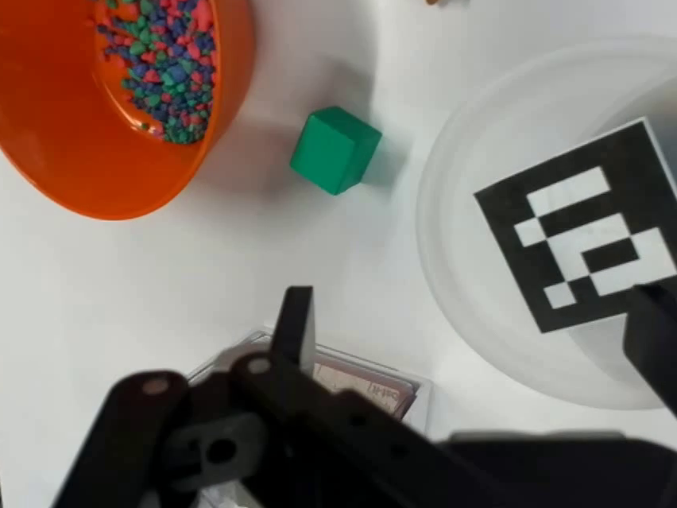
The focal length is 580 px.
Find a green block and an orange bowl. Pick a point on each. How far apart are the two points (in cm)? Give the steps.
Green block: at (336, 145), depth ≈ 27.1 cm
Orange bowl: at (46, 89), depth ≈ 33.7 cm
Gap in the image plane ≈ 17.6 cm
Depth gap = 33.7 − 27.1 = 6.6 cm
Distance = √(gap in the image plane² + depth gap²) = √(17.6² + 6.6²) = 18.8 cm
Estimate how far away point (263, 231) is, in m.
0.345
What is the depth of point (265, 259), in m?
0.351
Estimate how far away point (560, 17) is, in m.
0.241
